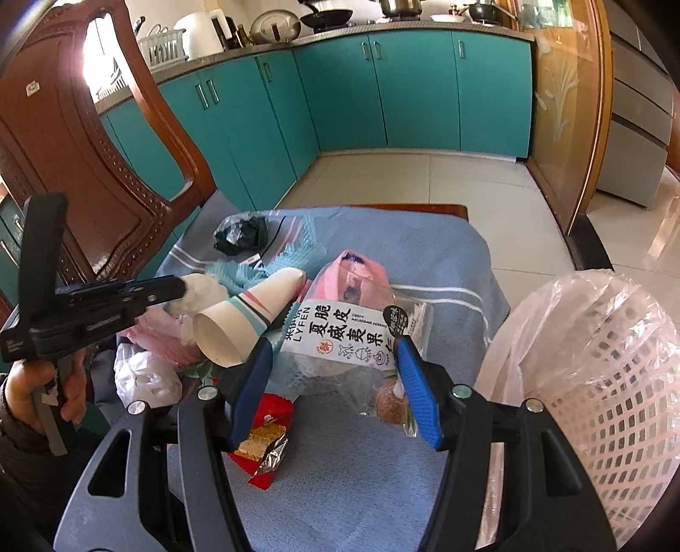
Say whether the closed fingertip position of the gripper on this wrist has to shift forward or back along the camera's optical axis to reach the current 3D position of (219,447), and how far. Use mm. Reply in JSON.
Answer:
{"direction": "back", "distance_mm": 72}

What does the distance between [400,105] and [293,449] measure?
4.826ft

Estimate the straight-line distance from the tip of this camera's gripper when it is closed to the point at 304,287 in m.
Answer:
0.099

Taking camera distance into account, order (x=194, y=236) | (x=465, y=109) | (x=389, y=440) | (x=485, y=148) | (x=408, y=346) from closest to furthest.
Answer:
(x=408, y=346) < (x=389, y=440) < (x=194, y=236) < (x=465, y=109) < (x=485, y=148)

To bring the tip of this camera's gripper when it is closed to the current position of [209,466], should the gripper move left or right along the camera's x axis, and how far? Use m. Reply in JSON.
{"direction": "left", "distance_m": 0.031}

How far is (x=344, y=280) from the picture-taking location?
19.2 centimetres

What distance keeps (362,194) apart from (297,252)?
3.273ft

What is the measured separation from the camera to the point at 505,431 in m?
0.057

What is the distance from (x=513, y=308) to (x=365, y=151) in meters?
1.201

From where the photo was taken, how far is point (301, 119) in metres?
1.238

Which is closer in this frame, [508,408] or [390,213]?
[508,408]

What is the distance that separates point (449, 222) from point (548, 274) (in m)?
0.715

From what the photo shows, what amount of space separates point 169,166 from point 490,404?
2.725 ft

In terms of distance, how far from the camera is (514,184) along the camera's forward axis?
3.362ft

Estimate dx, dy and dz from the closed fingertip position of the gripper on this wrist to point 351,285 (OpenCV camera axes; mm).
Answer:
(10, -29, 61)

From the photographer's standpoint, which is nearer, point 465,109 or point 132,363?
point 132,363

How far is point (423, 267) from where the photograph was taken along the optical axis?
250mm

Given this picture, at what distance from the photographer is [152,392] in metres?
0.179

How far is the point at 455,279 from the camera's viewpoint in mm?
230

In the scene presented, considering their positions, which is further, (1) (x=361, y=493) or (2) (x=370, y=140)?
(2) (x=370, y=140)

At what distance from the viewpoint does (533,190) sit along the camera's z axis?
3.189 ft

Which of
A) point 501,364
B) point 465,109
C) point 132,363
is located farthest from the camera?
point 465,109

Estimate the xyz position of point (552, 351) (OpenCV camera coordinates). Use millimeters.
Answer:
(199, 70, 172)

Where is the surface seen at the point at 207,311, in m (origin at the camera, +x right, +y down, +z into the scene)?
(-0.093, 0.026, 0.172)

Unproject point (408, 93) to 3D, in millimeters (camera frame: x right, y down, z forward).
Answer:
(372, -940, 1075)

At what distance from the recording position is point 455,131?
1.155 metres

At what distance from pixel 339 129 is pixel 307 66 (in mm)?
431
